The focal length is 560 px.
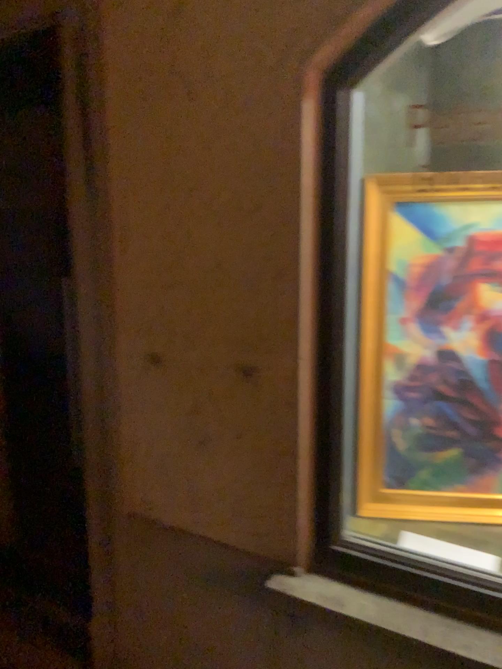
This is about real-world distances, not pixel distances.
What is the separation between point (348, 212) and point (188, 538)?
935 millimetres

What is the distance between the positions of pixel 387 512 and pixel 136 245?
38.4 inches

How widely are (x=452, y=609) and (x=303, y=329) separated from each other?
67 cm

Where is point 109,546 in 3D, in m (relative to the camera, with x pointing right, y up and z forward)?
(-0.41, -0.64, 1.64)

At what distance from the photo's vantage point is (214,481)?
4.68 ft

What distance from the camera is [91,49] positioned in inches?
55.6

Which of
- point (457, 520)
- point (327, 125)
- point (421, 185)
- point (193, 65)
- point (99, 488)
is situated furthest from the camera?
point (99, 488)

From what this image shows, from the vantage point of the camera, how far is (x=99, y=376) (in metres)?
1.58

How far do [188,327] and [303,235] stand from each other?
15.0 inches

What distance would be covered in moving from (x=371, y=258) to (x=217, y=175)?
47 centimetres

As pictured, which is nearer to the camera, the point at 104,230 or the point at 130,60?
the point at 130,60

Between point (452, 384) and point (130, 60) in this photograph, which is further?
point (452, 384)

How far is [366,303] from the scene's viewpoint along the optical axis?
4.91 ft

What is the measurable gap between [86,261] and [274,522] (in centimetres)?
85

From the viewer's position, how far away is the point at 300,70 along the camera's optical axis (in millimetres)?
1150

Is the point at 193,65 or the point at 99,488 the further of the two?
the point at 99,488

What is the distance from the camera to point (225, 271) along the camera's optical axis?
131cm

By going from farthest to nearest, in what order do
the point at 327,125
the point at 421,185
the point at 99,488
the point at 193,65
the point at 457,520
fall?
the point at 99,488 → the point at 457,520 → the point at 421,185 → the point at 193,65 → the point at 327,125

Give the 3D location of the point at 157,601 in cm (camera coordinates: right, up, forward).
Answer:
(-26, -77, 159)

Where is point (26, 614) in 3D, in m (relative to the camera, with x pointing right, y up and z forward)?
(-0.82, -1.06, 2.08)

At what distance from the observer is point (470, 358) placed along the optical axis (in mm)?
1492

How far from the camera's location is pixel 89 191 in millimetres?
1492

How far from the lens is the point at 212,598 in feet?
4.86
